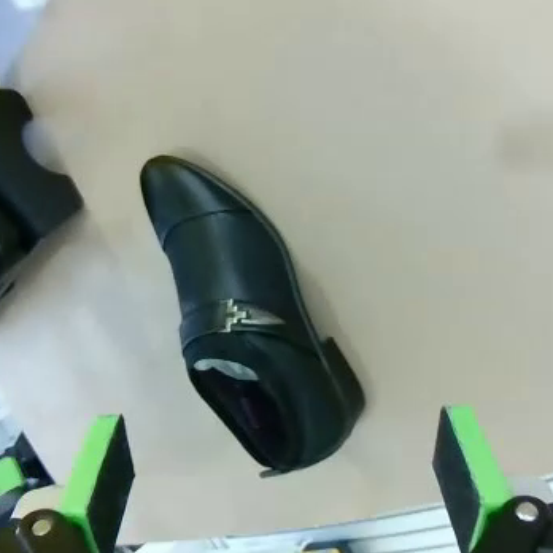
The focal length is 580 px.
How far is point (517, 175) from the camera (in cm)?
33.5
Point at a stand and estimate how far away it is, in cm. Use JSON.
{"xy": [21, 161], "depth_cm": 54.5}
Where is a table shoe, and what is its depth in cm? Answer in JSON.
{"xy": [245, 310], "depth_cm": 40.2}
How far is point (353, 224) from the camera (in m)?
0.412
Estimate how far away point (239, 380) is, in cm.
40.1
